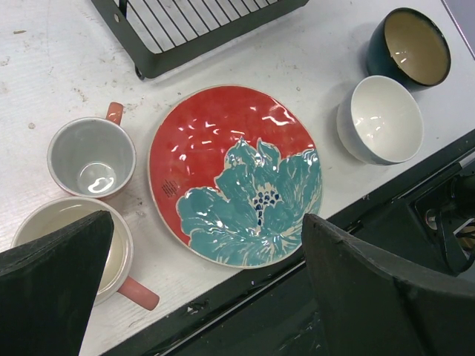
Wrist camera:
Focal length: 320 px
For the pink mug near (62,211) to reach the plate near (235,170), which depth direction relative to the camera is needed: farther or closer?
farther
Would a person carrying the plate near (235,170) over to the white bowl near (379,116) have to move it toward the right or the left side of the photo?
right
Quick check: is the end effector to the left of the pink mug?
No.
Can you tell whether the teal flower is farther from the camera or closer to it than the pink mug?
farther
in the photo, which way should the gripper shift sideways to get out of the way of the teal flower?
left
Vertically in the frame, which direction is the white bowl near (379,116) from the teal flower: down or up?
up
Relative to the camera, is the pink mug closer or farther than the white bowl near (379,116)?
closer
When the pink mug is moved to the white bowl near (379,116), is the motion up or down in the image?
up
